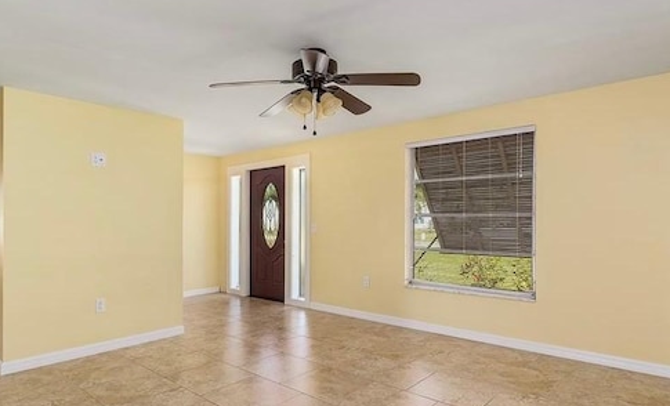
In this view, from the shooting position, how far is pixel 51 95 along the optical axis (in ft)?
11.4

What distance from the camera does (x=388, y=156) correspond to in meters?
4.88

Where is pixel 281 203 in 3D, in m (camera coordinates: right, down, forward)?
(-0.80, 0.02, 6.08)

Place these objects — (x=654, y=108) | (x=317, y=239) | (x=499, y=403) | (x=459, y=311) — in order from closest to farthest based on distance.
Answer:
(x=499, y=403) → (x=654, y=108) → (x=459, y=311) → (x=317, y=239)

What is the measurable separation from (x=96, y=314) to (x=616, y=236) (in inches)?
180

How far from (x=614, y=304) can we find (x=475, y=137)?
189 centimetres

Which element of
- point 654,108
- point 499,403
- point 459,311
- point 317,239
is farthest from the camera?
point 317,239

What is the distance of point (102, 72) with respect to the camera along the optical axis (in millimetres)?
2970

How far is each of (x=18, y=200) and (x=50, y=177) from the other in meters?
0.31

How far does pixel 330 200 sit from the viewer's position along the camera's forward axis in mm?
5449

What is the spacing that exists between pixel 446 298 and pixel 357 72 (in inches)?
101

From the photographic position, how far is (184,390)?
285cm

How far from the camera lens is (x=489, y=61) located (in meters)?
2.96

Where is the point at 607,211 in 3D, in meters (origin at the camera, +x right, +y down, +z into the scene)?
(2.23, 0.08, 3.51)

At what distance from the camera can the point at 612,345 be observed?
3436 mm

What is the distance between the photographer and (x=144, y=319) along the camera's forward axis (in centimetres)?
404

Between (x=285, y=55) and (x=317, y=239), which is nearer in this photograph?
(x=285, y=55)

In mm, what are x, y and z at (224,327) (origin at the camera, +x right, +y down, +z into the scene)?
(-1252, 1414, 4564)

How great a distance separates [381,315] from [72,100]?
3.86m

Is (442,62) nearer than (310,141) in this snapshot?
Yes

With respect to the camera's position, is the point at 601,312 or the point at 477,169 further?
the point at 477,169

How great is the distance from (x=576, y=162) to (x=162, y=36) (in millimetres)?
3386

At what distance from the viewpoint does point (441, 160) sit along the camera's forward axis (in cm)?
455
